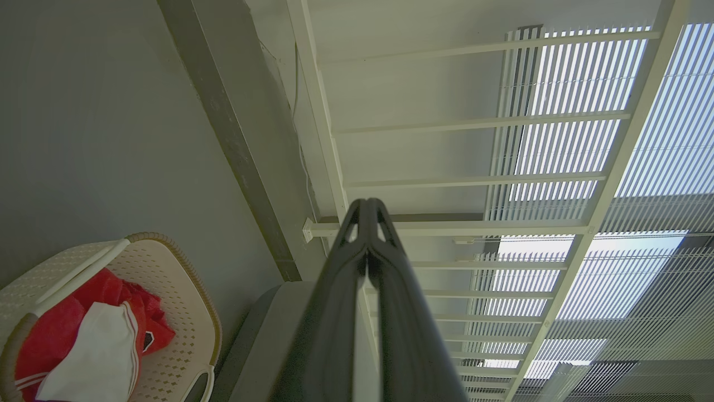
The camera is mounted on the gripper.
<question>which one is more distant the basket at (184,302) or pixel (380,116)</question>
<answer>pixel (380,116)</answer>
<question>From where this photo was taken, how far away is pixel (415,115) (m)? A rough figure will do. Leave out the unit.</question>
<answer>0.99</answer>
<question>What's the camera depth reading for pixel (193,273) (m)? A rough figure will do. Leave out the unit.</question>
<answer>0.43</answer>
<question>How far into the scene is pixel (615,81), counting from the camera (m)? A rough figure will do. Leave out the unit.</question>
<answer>0.74</answer>
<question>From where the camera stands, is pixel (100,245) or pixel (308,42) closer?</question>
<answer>pixel (100,245)</answer>
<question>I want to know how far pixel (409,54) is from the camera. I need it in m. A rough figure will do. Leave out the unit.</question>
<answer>0.65</answer>
